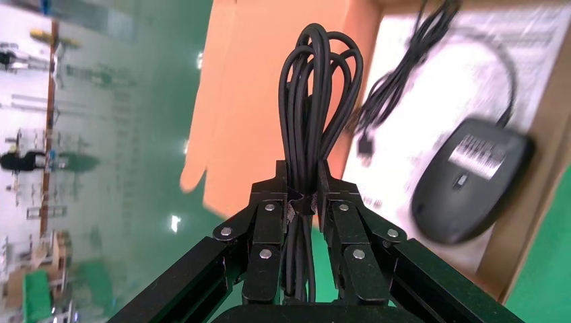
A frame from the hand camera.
Which is more close to camera, point (x=556, y=73) or point (x=253, y=142)?
point (x=556, y=73)
Give the pixel coordinates of the mouse.
(x=471, y=178)
Distance from point (x=537, y=169) to point (x=283, y=102) in cm?
20.3 centimeters or so.
